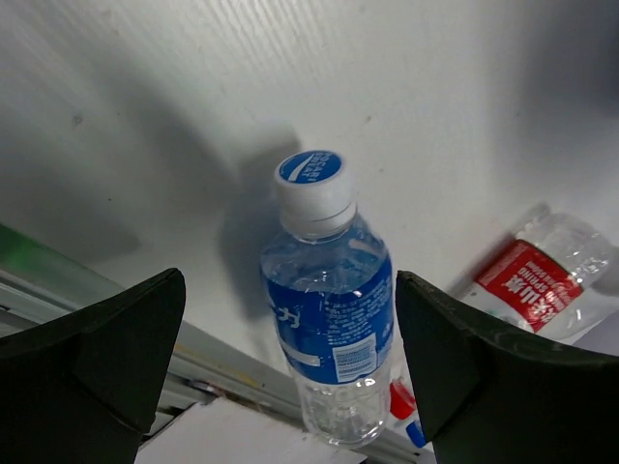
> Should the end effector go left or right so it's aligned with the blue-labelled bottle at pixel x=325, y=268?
Right.
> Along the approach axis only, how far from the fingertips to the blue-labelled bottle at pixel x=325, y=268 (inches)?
0.3 in.
